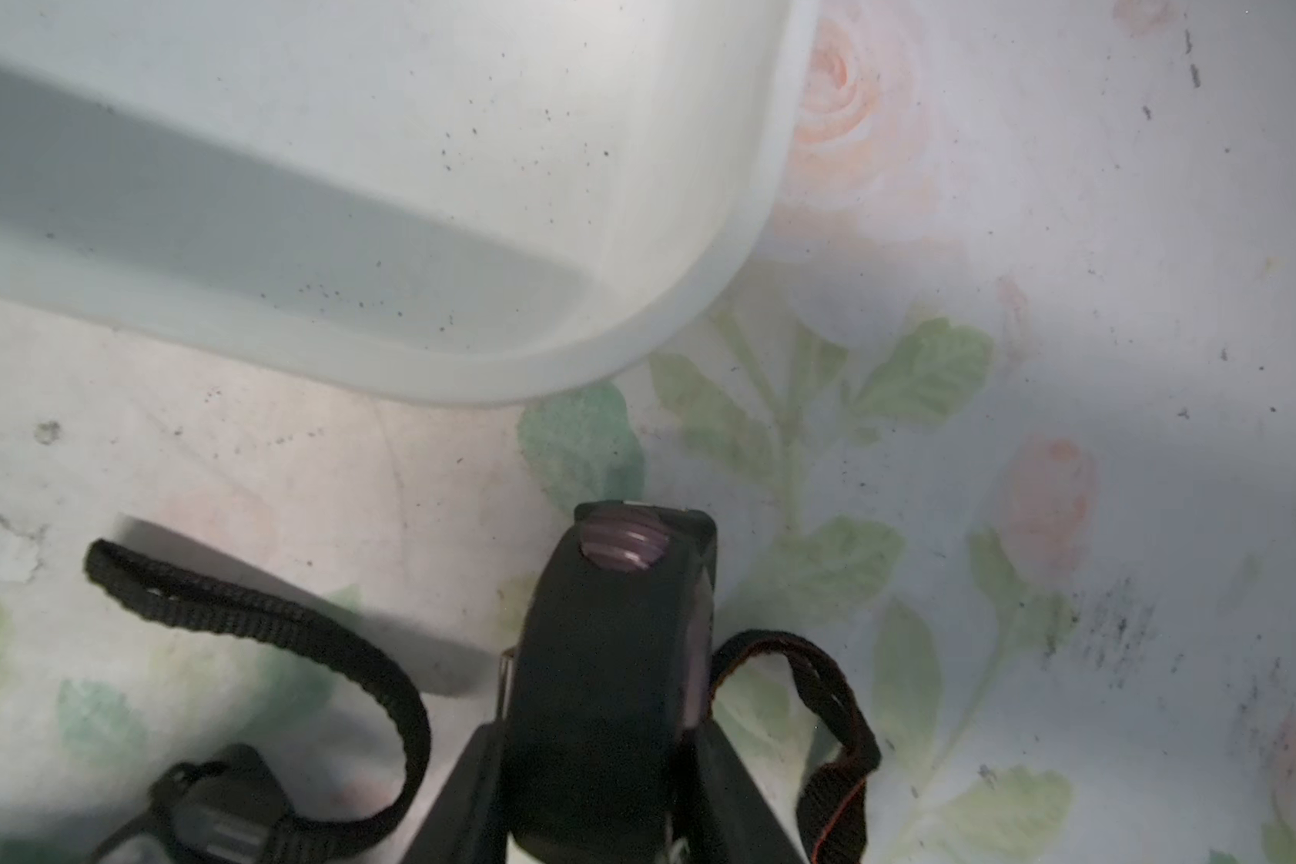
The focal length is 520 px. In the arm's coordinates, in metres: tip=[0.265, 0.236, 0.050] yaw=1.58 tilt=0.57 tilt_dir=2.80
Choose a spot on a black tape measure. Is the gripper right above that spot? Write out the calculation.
Black tape measure: pixel (610, 630)
Going straight down, the gripper lands at: (587, 742)
Error right in the picture ≈ 0.000 m
Error up in the picture ≈ 0.023 m
Picture right, in the arm's axes = (cos(yaw), sin(yaw)) = (cos(1.58), sin(1.58)) = (-0.009, 1.000)
Picture up, in the arm's axes = (-sin(yaw), cos(yaw)) = (-1.000, -0.009)
Move = error right × picture right + error up × picture up = 0.000 × (-0.009, 1.000) + 0.023 × (-1.000, -0.009) = (-0.023, 0.000) m
Target = tip + move = (0.265, 0.236) + (-0.023, 0.000) = (0.242, 0.236) m
Length of the move = √((-0.023)² + 0.000²) = 0.023 m
Lined up (within 0.02 m)? 0.023 ≥ 0.02, so no
